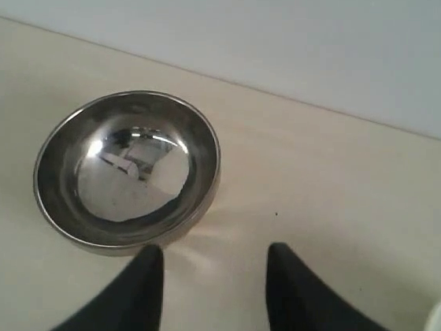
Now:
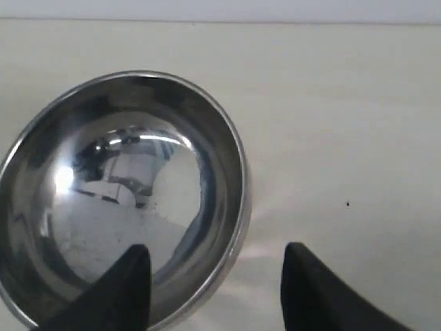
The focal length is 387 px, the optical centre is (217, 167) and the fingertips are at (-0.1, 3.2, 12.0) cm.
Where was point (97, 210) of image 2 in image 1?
[113, 174]
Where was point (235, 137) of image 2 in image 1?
[217, 148]
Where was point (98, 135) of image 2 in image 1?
[126, 127]
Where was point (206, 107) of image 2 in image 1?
[203, 128]
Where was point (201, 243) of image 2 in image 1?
[177, 208]
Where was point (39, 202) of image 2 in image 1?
[73, 159]
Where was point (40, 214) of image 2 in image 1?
[72, 167]
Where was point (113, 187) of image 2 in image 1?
[126, 162]
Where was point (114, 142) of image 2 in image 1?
[135, 135]
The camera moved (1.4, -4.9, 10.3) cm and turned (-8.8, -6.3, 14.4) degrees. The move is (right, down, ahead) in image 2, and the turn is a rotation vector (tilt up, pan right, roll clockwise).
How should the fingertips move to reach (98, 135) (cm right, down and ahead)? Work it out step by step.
In image 1: (126, 127)
Lens distortion: small
Corrected for the turn = (126, 127) rotated by (8.8, 6.3, -14.4) degrees = (153, 87)
Disparity in x = 153 - 98 = 55 px
Pixels from centre = 153 - 217 = -64 px
Depth = (focal length · move right - pixels from centre · move ahead) / disparity = (387 · 1.4 - (-64) · 10.3) / 55 = (541.8 - (-659.2)) / 55 = 1201 / 55 = 21.8 cm
Right of the camera = (x - centre x) · depth / focal length = (98 - 217) · 21.8 / 387 = -6.7 cm
Down from the camera = (y - centre y) · depth / focal length = (135 - 167) · 21.8 / 387 = -1.8 cm
Offset = (right, down, depth) - fingertips = (-6.7, -1.8, 21.8) - (-0.1, 3.2, 12.0) = (-6.6, -5.0, 9.8) cm
Between the fingers? no
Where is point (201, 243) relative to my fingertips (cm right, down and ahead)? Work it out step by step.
In image 1: (177, 208)
Lens distortion: small
Corrected for the turn = (177, 208) rotated by (8.8, 6.3, -14.4) degrees = (223, 152)
Disparity in y = 152 - 243 = -91 px
Pixels from centre = 152 - 167 = -15 px
Depth = (focal length · move down - pixels from centre · move ahead) / disparity = (387 · (-4.9) - (-15) · 10.3) / (-91) = (-1896.3 - (-154.5)) / (-91) = -1741.8 / (-91) = 19.1 cm
Right of the camera = (x - centre x) · depth / focal length = (201 - 217) · 19.1 / 387 = -0.8 cm
Down from the camera = (y - centre y) · depth / focal length = (243 - 167) · 19.1 / 387 = 3.8 cm
Offset = (right, down, depth) - fingertips = (-0.8, 3.8, 19.1) - (-0.1, 3.2, 12.0) = (-0.7, 0.6, 7.1) cm
Between the fingers? no
